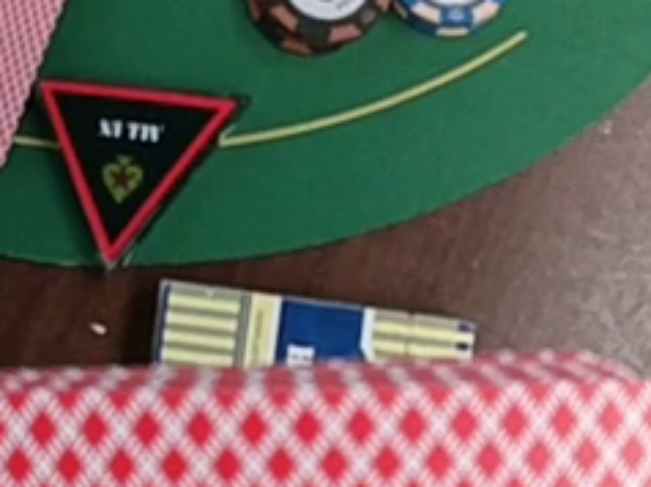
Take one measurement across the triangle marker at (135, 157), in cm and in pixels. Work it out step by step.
True size ≈ 5.0 cm
Endpoints: (126, 254), (142, 88)
Apparent size = √((142 − 126)² + (254 − 88)²) = 167 px
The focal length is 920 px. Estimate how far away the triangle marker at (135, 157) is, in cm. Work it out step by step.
Distance = focal length × true size / apparent size = 920 × 5.0 / 167 = 27.5 cm
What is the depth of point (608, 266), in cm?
28.1
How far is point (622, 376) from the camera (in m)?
0.07
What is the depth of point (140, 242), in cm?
27.6
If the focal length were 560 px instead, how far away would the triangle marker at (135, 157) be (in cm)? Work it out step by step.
Distance = focal length × true size / apparent size = 560 × 5.0 / 167 = 16.8 cm
